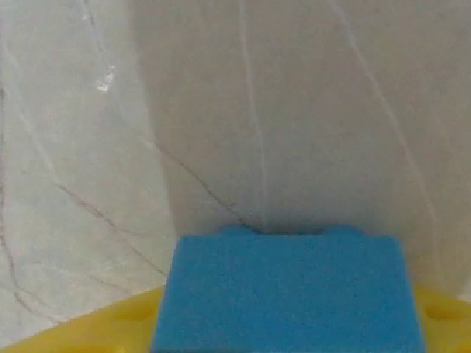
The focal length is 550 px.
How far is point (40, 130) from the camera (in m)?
0.079
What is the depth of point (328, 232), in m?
0.084
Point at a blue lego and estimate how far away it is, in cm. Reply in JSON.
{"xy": [287, 341], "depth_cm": 6.5}
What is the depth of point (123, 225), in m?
0.087
